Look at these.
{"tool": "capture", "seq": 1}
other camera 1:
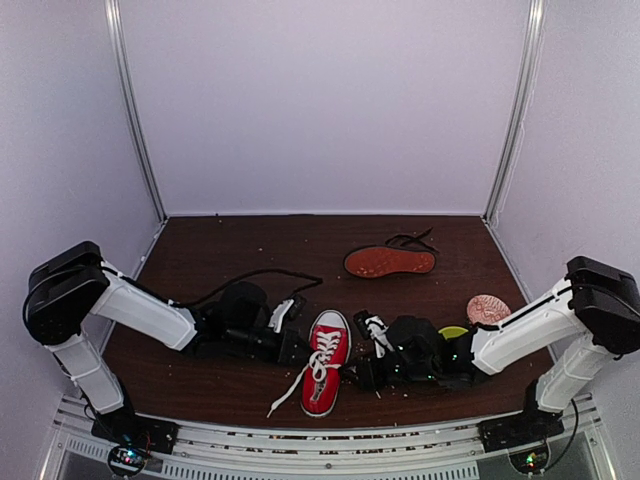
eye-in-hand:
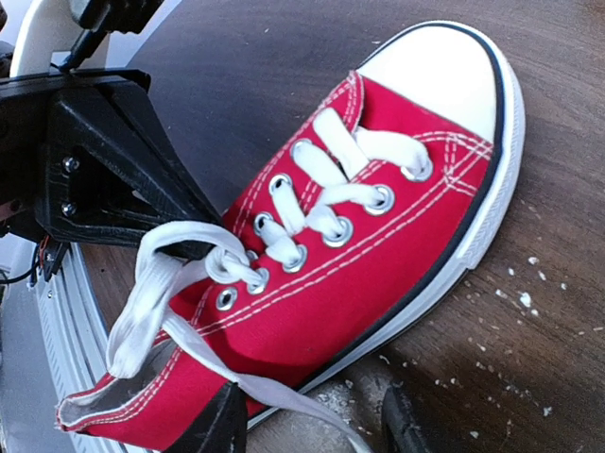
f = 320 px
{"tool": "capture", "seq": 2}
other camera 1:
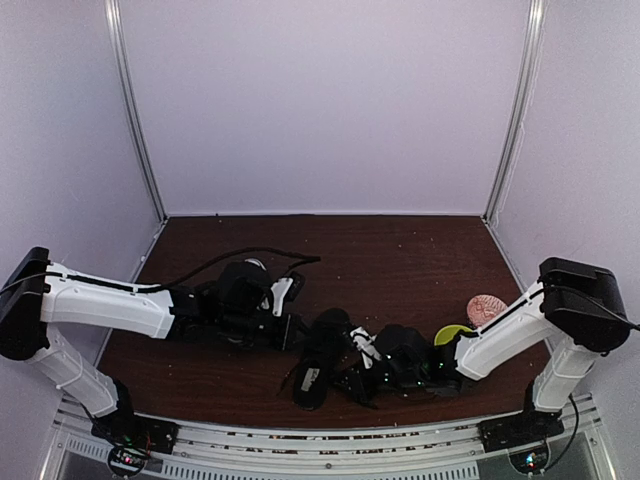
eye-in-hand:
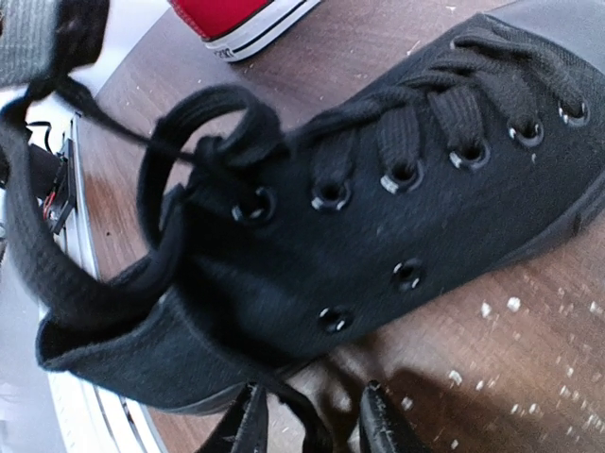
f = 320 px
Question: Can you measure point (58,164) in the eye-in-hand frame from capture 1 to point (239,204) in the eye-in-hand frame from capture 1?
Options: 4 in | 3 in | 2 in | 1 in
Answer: 3 in

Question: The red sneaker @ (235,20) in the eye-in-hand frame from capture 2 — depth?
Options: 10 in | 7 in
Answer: 7 in

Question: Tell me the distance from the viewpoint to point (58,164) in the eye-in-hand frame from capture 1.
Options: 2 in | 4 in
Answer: 4 in

